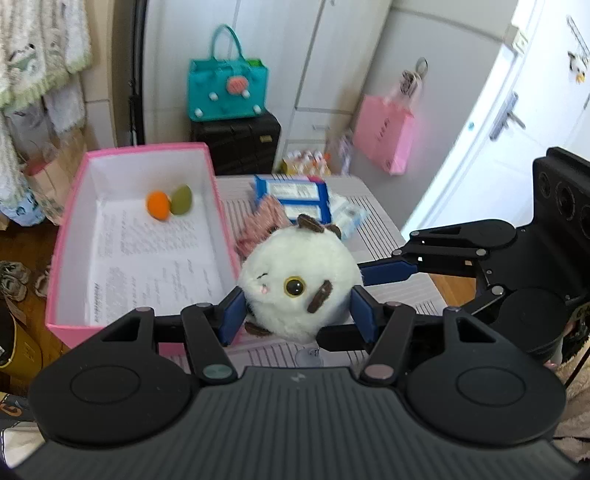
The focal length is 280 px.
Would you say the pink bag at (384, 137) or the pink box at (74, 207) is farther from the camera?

the pink bag

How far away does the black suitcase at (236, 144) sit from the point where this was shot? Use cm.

~100.6cm

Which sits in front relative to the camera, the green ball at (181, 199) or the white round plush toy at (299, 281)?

the white round plush toy

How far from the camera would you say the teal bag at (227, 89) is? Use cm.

~85.5cm

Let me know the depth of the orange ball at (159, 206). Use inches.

~15.7in

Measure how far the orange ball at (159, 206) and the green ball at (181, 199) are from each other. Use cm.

~3.9cm

